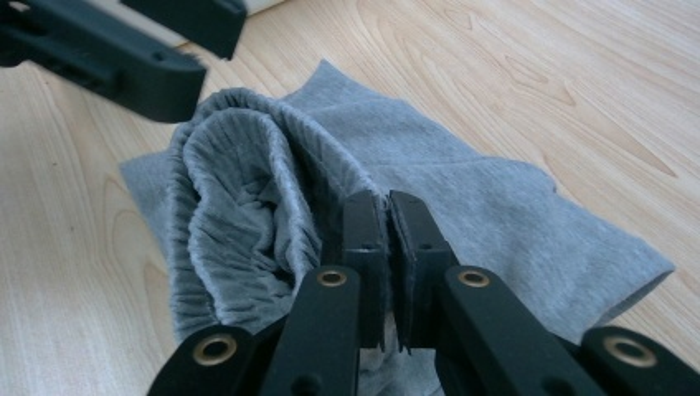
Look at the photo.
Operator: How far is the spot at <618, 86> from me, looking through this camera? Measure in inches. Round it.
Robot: 10 inches
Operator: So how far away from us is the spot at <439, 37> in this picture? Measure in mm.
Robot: 280 millimeters
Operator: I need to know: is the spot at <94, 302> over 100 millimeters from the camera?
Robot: Yep
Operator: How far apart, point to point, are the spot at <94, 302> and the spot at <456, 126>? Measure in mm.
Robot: 237 millimeters
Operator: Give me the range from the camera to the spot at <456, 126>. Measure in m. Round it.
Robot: 0.24 meters
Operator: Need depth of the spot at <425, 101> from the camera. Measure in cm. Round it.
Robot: 25 centimeters
